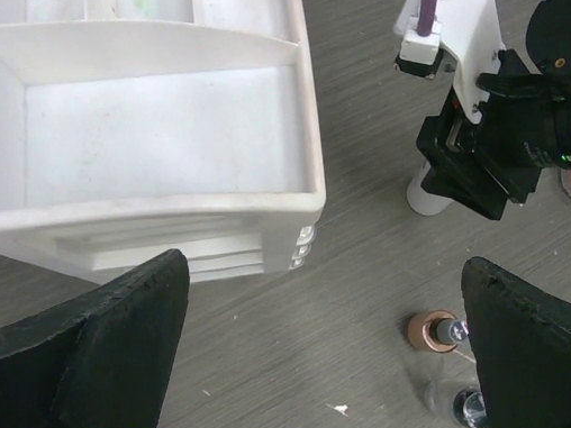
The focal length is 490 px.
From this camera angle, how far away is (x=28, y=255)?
26.1 cm

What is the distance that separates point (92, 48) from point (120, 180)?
7.0 cm

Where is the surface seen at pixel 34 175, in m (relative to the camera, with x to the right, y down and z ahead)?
(-0.135, -0.021, 0.274)

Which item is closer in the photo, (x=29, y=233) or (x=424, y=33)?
(x=29, y=233)

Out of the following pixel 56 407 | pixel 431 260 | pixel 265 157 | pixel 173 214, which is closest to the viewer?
pixel 56 407

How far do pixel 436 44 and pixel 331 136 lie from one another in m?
0.262

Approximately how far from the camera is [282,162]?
27.9cm

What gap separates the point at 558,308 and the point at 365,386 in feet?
1.250

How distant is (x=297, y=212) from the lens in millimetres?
245

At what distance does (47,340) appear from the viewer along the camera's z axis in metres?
0.081

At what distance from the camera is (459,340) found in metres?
0.367

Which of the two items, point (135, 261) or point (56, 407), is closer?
point (56, 407)

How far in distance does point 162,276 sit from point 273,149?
0.164 meters

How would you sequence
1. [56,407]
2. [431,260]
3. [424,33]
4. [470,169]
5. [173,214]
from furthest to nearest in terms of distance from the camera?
1. [431,260]
2. [470,169]
3. [424,33]
4. [173,214]
5. [56,407]

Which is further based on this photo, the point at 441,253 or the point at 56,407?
the point at 441,253

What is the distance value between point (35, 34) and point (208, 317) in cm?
28.6

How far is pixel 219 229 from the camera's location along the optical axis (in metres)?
0.282

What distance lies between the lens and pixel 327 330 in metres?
0.457

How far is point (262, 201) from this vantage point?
232mm

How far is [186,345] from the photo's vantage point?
0.451 meters

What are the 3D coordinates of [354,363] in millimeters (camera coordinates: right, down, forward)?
(65, 139, 451)

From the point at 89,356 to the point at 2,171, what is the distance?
19.4cm

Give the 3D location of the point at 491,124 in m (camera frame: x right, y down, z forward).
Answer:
(0.127, -0.055, 0.288)
